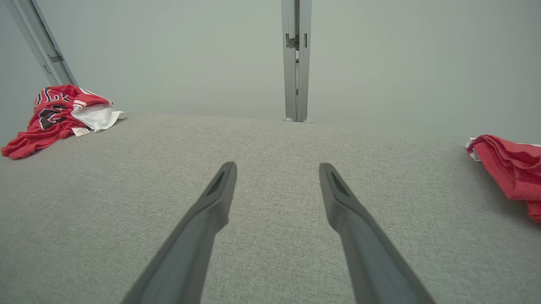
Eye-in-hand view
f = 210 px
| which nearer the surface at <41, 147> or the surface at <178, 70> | The surface at <41, 147> |
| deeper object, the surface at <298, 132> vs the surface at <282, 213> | The surface at <298, 132> |
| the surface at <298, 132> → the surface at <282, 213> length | 187 millimeters |
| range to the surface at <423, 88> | 569 millimeters |
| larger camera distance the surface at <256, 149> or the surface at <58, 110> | The surface at <58, 110> |
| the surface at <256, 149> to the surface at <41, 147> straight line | 449 millimeters |
